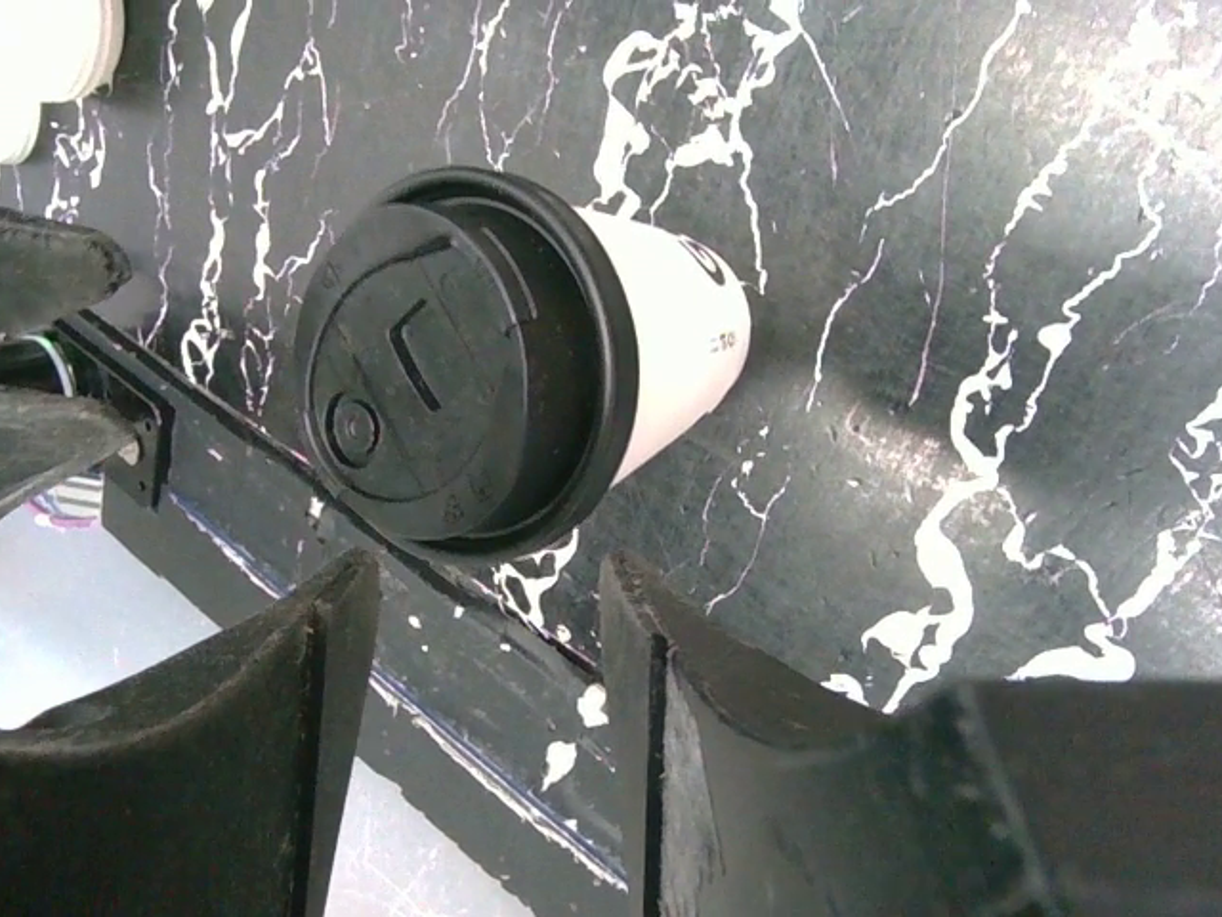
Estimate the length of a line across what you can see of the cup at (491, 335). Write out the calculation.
True size ≈ 7.7 cm
Opposite edges: (377, 203), (617, 480)
Size in pixels = √((617 − 377)² + (480 − 203)²) = 367 px
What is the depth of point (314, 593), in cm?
11.6
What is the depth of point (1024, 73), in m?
0.206
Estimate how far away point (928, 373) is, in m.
0.234
